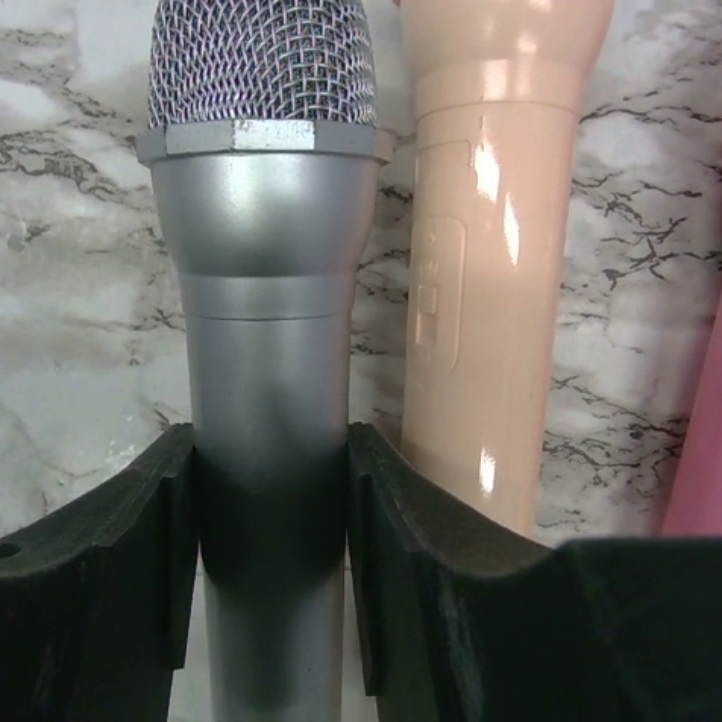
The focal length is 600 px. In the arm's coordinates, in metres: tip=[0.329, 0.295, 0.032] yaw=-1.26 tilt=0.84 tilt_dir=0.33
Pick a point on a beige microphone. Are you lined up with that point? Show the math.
Beige microphone: pixel (499, 61)
Spot straight below the gripper: (275, 439)
Error right in the image ≈ 0.048 m
Error up in the image ≈ 0.081 m
Image right, in the arm's axes = (cos(yaw), sin(yaw)) = (cos(-1.26), sin(-1.26)) = (0.306, -0.952)
Image up, in the arm's axes = (-sin(yaw), cos(yaw)) = (0.952, 0.306)
Move = error right × image right + error up × image up = 0.048 × (0.306, -0.952) + 0.081 × (0.952, 0.306) = (0.092, -0.021) m
Goal = tip + move = (0.329, 0.295) + (0.092, -0.021) = (0.421, 0.274) m
Distance to move = √(0.092² + (-0.021)²) = 0.094 m
Lined up (within 0.02 m)? 0.094 ≥ 0.02, so no
